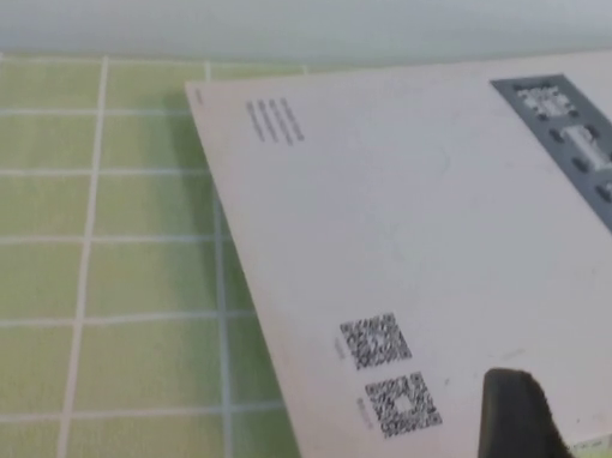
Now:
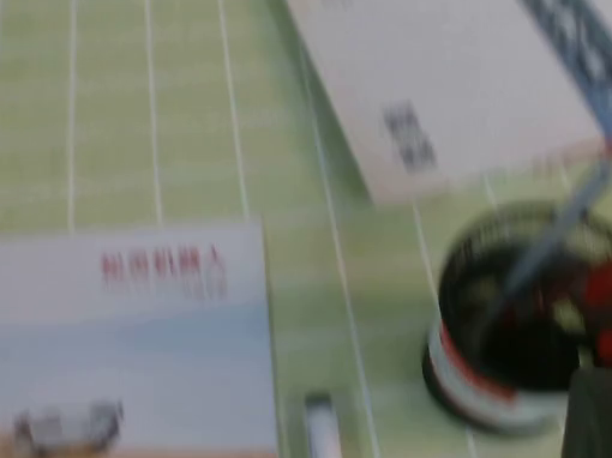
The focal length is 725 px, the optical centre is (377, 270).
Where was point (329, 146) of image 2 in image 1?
[244, 386]
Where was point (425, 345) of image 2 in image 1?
out of view
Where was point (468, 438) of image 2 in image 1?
out of view
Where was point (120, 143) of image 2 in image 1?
out of view
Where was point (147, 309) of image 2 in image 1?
out of view
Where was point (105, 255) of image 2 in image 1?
out of view
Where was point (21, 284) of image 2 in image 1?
out of view
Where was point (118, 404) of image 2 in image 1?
out of view
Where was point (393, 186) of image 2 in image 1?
out of view
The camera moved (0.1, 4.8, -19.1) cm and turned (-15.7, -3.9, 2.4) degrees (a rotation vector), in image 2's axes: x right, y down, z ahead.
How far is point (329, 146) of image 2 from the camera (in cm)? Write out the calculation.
Match in image 1: (244, 386)
Lens distortion: small
With the camera's turn undone = (244, 386) rotated by (15.7, 3.9, -2.4) degrees = (296, 190)
Parallax in y = 190 − 146 = 44 px
Pixels from centre = 190 − 270 = -80 px
Depth = (focal length × move down − pixels from centre × move ahead) ÷ parallax = (725 × 4.8 − (-80) × (-19.1)) ÷ 44 = (3480 − 1528) ÷ 44 = 1952 ÷ 44 = 44.4 cm
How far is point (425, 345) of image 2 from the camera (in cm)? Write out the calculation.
Match in image 1: out of view, so can't triangulate
Estimated depth ≈ 37.4 cm
